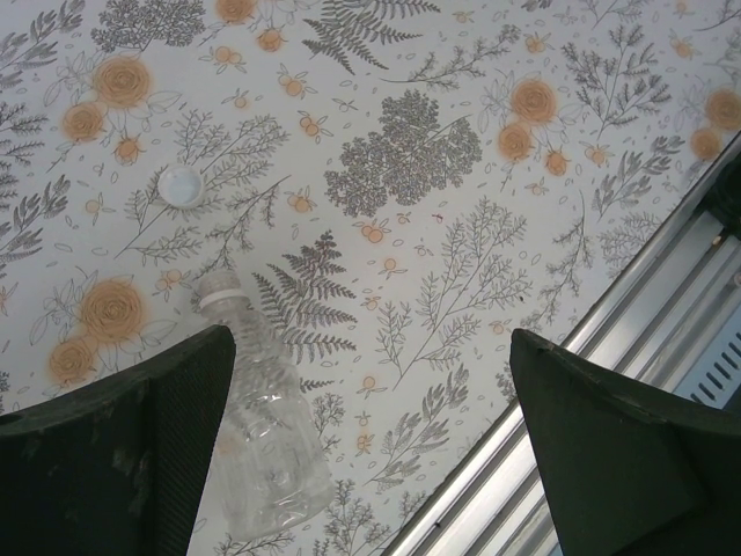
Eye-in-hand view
Jaw opening for the small white cap at (181,188), in mm? Roughly is fine.
Answer:
33
From the small white cap at (181,188), how far is the bottle at (271,469), in mm? Roughly is fine.
Answer:
212
